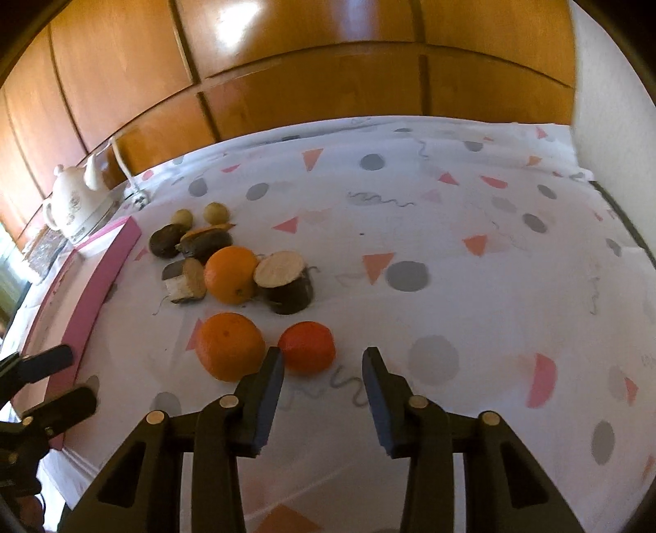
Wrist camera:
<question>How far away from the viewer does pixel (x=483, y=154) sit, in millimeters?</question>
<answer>~237 mm</answer>
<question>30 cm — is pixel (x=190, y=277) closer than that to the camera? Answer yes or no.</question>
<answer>yes</answer>
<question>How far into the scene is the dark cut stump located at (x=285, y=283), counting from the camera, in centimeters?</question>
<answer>~14.8 cm</answer>
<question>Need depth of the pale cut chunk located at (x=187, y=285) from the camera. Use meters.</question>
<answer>~0.169 m</answer>
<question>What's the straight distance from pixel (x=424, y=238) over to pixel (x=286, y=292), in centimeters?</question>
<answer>~11.8 cm</answer>
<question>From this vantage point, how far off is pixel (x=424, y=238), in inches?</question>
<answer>~7.4 in</answer>
